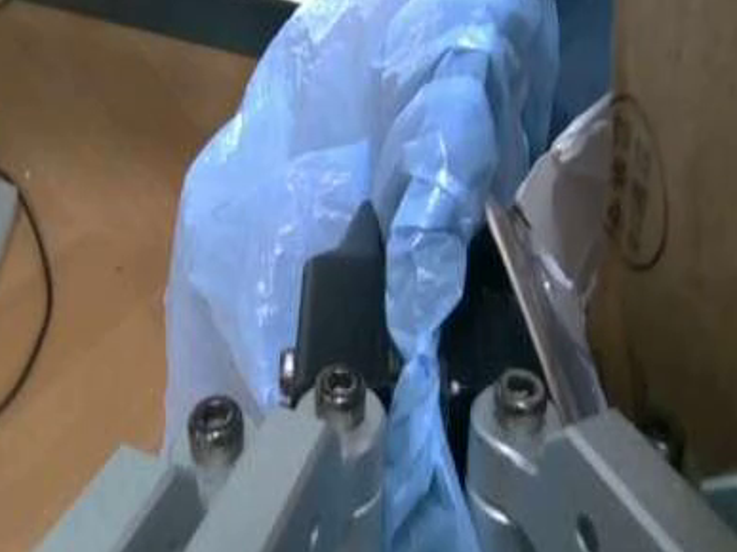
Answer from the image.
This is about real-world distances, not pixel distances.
The spot at pixel (4, 433) and the spot at pixel (40, 42) are 54 centimeters apart.
The segment joining the spot at pixel (164, 176) and the spot at pixel (80, 183) has a length of 14 centimeters.
Going straight from the spot at pixel (96, 195) to the spot at pixel (90, 427) covers 30 centimeters.
